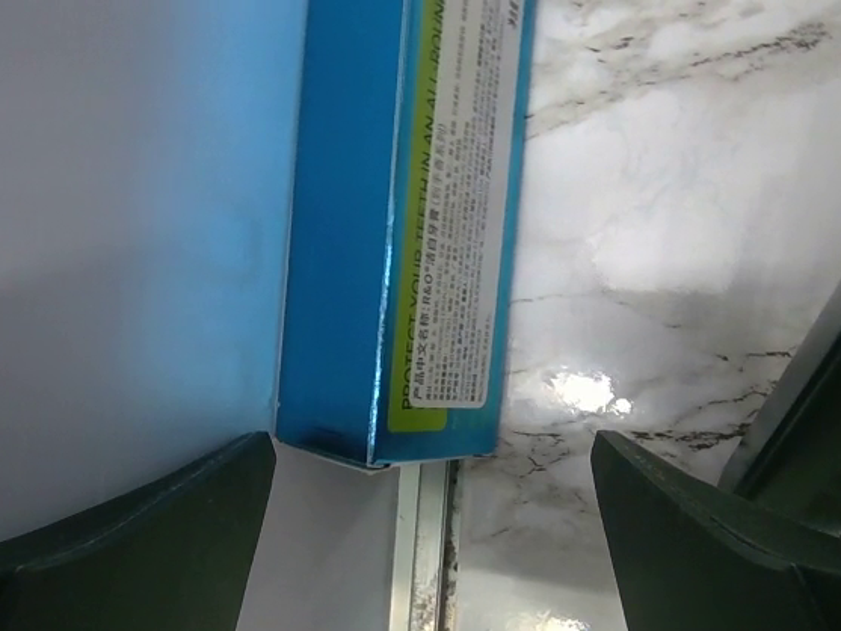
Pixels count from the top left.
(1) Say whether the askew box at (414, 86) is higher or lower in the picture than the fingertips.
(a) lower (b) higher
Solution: b
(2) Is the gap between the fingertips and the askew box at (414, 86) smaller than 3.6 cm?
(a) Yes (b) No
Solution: b
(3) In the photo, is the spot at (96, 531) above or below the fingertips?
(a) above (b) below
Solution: b
